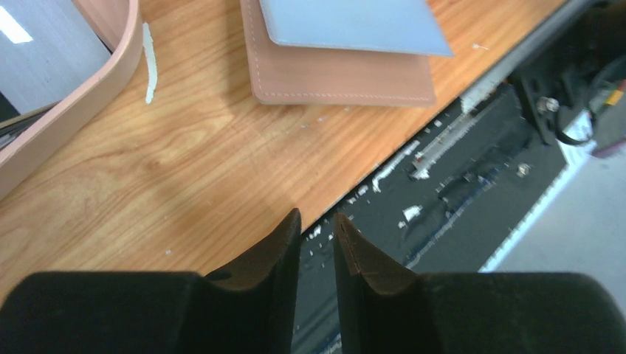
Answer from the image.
If the gripper were to line up with the card holder seen at (343, 74), would it shift left or right?

right

how much to nudge the hand left or right for the black base rail seen at (458, 184)
In m, please. No need to be exact.

0.10 right

Tell me how far into the scene the card holder seen at (343, 74) sits, measured from the camera. In m, please. No need to be exact. Leave out the unit.

0.15

What's the distance from my viewpoint to the black base rail seen at (458, 184) in m? No need to be exact. Leave out the unit.

0.22

